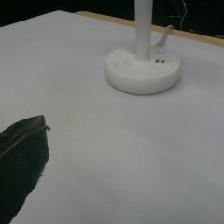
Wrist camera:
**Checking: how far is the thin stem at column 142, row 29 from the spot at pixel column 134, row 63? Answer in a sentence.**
The straight-line distance between the thin stem at column 142, row 29 and the spot at pixel column 134, row 63 is 4.9 centimetres.

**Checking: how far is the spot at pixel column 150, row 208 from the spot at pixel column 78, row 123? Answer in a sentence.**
The straight-line distance between the spot at pixel column 150, row 208 and the spot at pixel column 78, row 123 is 12.9 centimetres.

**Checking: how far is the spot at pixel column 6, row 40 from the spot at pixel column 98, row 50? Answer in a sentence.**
The straight-line distance between the spot at pixel column 6, row 40 and the spot at pixel column 98, row 50 is 22.4 centimetres.

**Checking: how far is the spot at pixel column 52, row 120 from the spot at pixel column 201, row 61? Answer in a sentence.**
The straight-line distance between the spot at pixel column 52, row 120 and the spot at pixel column 201, row 61 is 27.7 centimetres.

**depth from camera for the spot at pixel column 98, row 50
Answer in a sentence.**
The spot at pixel column 98, row 50 appears at a camera distance of 41.6 centimetres.

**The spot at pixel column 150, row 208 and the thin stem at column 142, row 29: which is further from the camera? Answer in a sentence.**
Ranking the spot at pixel column 150, row 208 and the thin stem at column 142, row 29 by depth, the farther comes out as the thin stem at column 142, row 29.

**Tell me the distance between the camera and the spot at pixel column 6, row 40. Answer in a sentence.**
Relative to the camera, the spot at pixel column 6, row 40 sits at a depth of 47.5 centimetres.

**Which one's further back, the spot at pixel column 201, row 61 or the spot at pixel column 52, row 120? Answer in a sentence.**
Between the spot at pixel column 201, row 61 and the spot at pixel column 52, row 120, the object deeper in the scene is the spot at pixel column 201, row 61.

